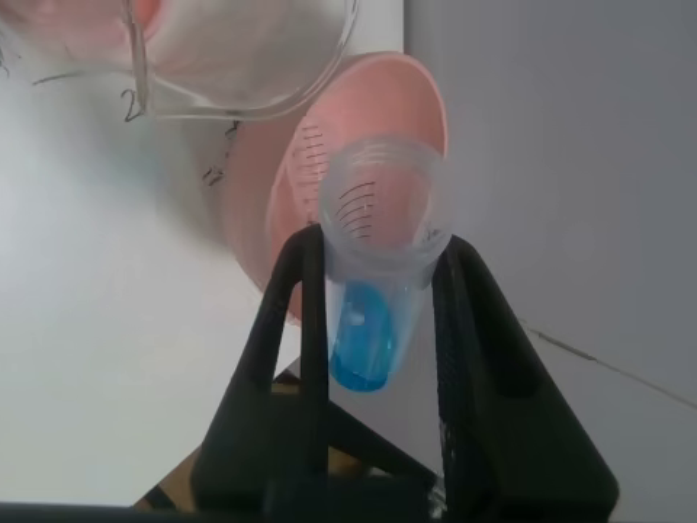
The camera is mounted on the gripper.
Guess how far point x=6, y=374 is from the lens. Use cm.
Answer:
20.7 centimeters from the camera.
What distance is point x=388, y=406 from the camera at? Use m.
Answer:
Point x=388, y=406 sits about 0.670 meters away.
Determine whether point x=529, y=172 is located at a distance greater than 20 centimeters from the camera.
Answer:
Yes
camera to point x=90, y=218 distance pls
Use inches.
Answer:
Somewhere near 8.3 inches.
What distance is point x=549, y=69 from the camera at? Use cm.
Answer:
I'd estimate 29.0 centimeters.
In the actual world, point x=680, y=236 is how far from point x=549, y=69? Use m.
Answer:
Approximately 0.131 meters.
